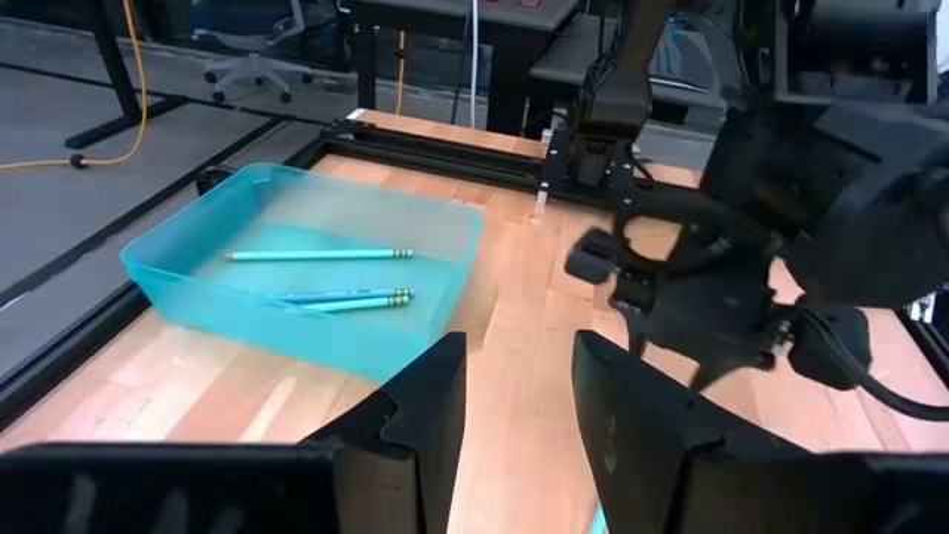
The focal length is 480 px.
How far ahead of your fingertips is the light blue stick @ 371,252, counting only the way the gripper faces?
Looks like 15.2 in.
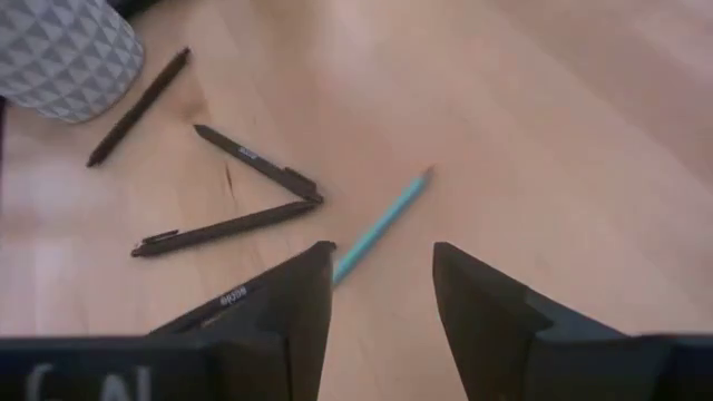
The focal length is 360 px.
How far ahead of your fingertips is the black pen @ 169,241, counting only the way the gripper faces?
Looks like 5.3 in.
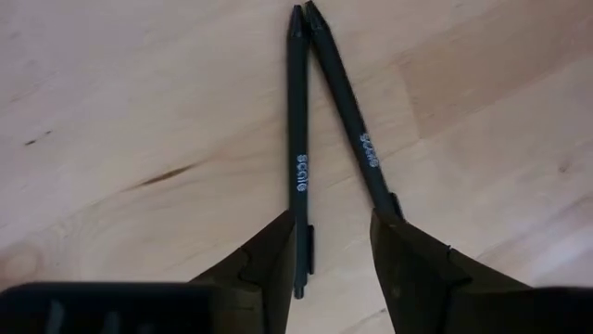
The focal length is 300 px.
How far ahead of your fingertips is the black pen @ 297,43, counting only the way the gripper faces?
Looks like 2.1 in.
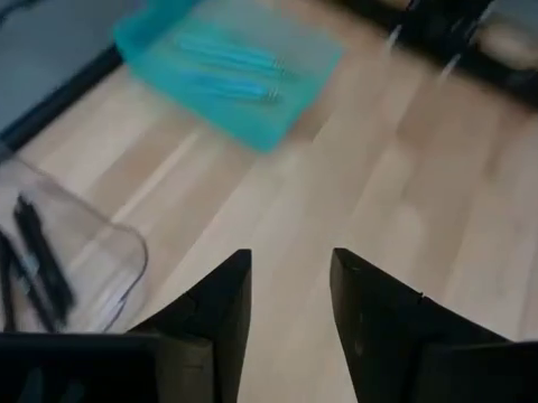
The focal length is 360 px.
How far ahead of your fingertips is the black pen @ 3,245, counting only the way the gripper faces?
Looks like 9.7 in.
